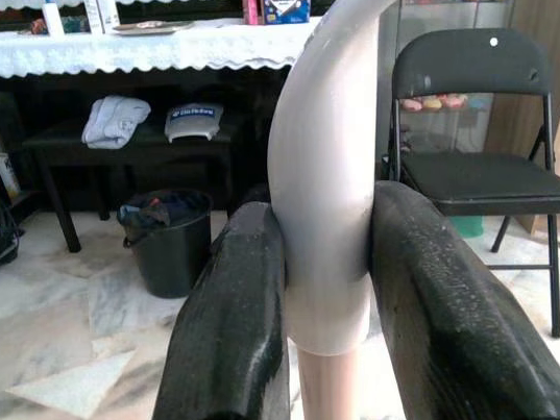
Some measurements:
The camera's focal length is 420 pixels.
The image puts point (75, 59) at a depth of 126 cm.
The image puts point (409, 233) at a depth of 7 cm.
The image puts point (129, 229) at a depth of 117 cm.
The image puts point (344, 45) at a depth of 7 cm.
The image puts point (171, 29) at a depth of 122 cm.
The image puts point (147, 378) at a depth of 100 cm.
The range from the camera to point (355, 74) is 7 cm.
